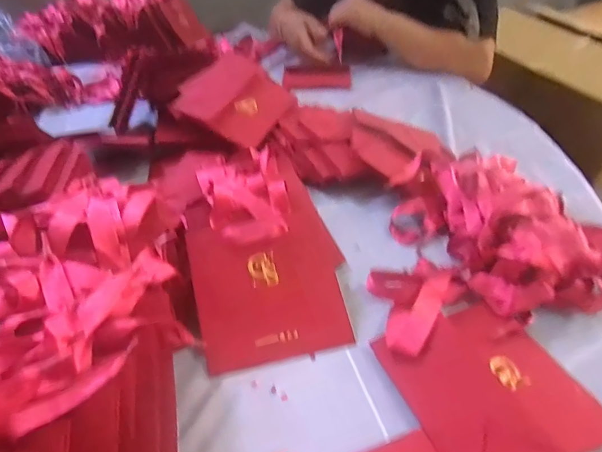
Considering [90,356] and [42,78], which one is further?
[42,78]

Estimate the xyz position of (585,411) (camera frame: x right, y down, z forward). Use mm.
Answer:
(222, 147, 358)

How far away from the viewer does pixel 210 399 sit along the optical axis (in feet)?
1.152

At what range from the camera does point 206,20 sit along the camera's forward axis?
1437 mm

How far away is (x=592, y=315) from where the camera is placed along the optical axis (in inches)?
16.86

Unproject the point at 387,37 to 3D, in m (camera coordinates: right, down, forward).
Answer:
(0.181, -0.404, 0.930)

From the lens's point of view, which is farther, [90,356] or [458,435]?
[458,435]

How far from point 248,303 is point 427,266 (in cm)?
20.2

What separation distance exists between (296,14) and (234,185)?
2.161 ft

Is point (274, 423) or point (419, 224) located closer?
point (274, 423)

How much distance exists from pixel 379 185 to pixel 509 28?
1.229 meters

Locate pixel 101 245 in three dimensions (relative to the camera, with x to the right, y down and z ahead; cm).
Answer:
(-17.1, 1.6, 34.2)

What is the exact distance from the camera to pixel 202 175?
1.732 feet

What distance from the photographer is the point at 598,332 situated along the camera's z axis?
1.389ft

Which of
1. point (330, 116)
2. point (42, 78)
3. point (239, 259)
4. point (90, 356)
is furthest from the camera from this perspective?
point (42, 78)

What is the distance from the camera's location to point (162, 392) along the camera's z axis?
12.33 inches

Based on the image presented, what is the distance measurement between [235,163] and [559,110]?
38.49 inches

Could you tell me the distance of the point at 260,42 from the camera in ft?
3.605

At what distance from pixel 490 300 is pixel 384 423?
6.45 inches

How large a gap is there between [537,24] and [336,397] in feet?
4.785

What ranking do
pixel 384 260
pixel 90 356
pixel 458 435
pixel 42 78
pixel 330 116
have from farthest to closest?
pixel 42 78, pixel 330 116, pixel 384 260, pixel 458 435, pixel 90 356

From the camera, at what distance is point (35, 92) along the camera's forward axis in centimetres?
78.3

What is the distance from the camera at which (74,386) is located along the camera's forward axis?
26.5 cm
